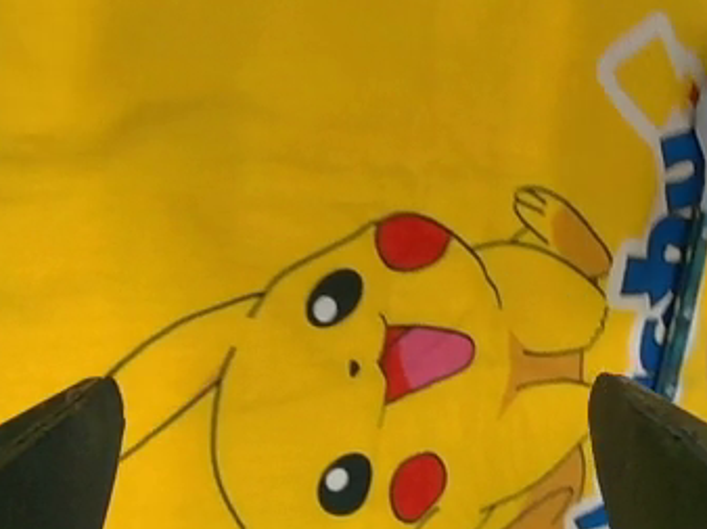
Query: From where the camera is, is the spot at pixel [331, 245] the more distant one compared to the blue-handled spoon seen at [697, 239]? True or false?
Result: False.
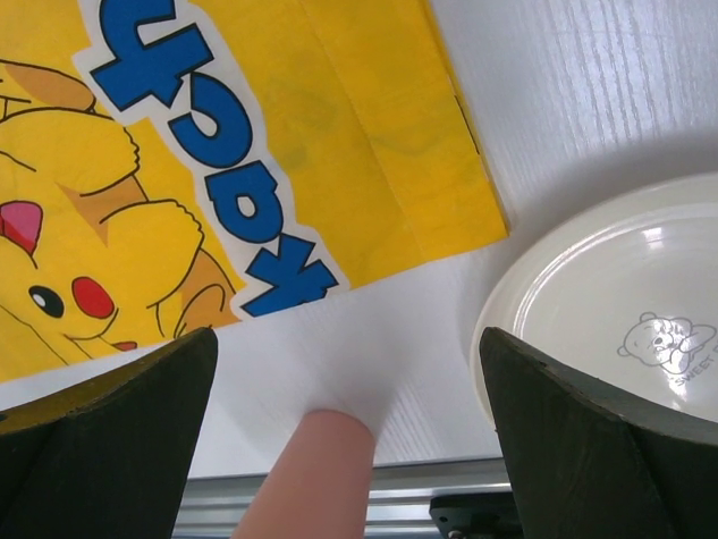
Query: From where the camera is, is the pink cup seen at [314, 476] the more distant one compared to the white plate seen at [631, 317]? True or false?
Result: True.
